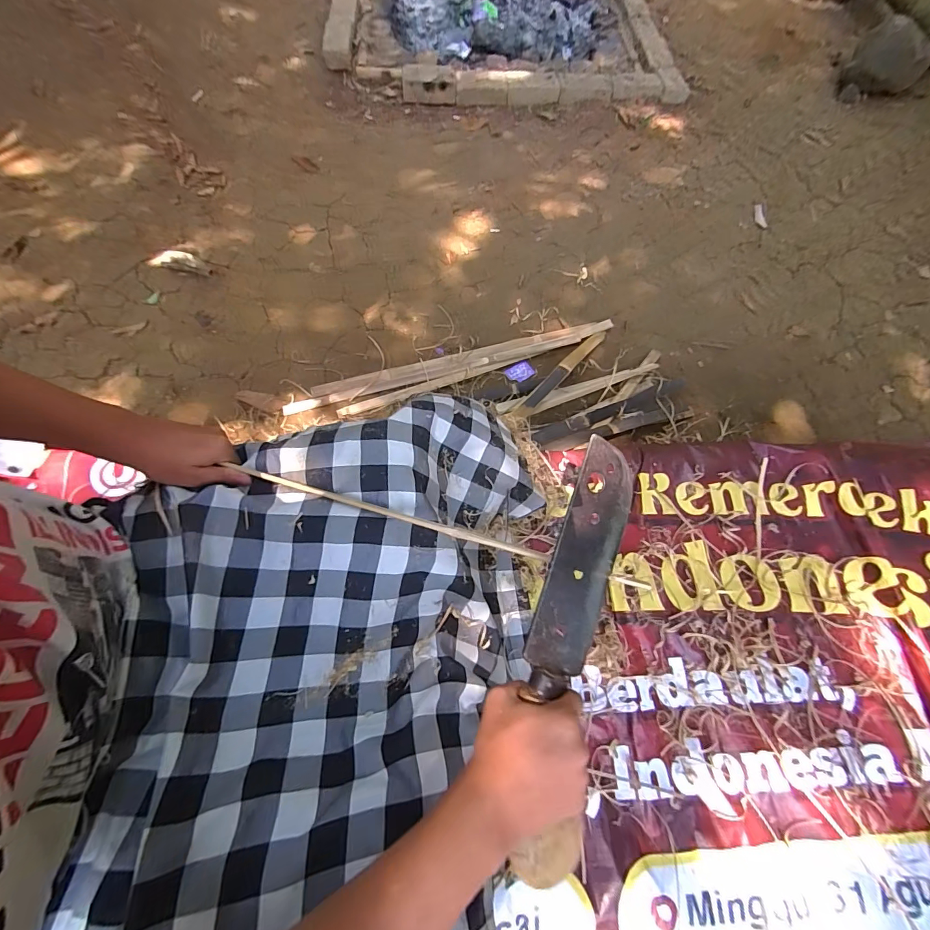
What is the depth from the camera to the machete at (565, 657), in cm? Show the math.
Opposite edges: (597, 437), (534, 888)
Physical size across the view ≈ 40.6 cm
Size in the image = sqrt((597 - 534)^2 + (888 - 437)^2) = 455 px
Focal length ≈ 410 px
Depth = focal length * physical size / size in the image = 410 * 40.6 / 455 = 36.6 cm
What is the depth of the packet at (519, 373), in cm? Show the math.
Opposite edges: (507, 379), (532, 366)
Physical size across the view ≈ 8.5 cm
Size in the image = sqrt((532 - 507)^2 + (379 - 366)^2) = 28 px
Depth = focal length * physical size / size in the image = 410 * 8.5 / 28 = 124.5 cm
